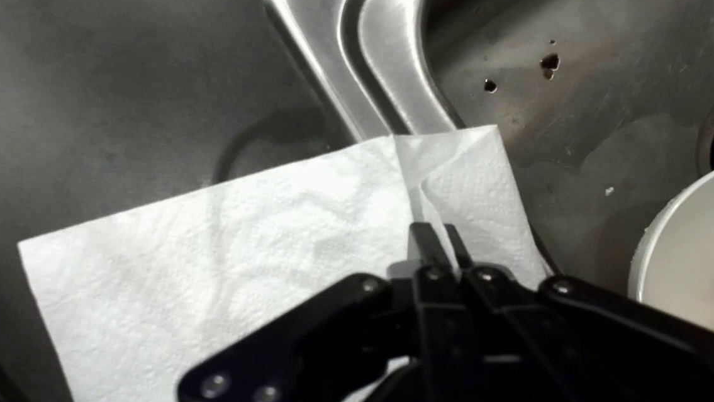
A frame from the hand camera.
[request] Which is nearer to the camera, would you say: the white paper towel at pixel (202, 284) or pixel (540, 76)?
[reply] the white paper towel at pixel (202, 284)
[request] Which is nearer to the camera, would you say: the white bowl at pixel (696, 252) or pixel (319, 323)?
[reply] pixel (319, 323)
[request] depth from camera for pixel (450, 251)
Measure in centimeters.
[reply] 14.4 centimeters
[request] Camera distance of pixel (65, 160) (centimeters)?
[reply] 19.2 centimeters
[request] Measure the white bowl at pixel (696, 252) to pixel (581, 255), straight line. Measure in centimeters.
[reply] 7.0 centimeters
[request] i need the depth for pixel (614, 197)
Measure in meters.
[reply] 0.350 meters
